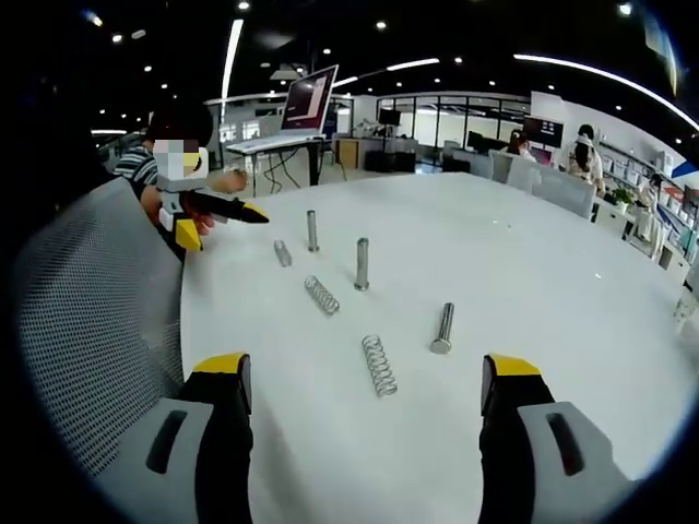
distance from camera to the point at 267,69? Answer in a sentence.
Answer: The point at 267,69 sits 3.41 m from the camera.
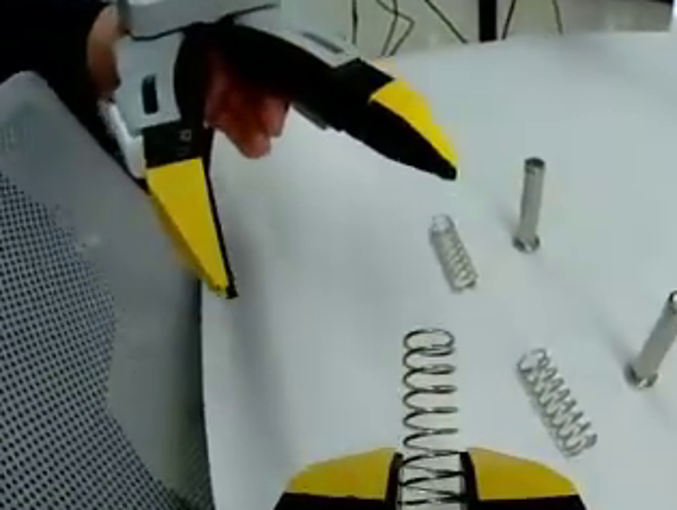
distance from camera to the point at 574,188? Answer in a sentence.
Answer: The point at 574,188 sits 0.29 m from the camera.
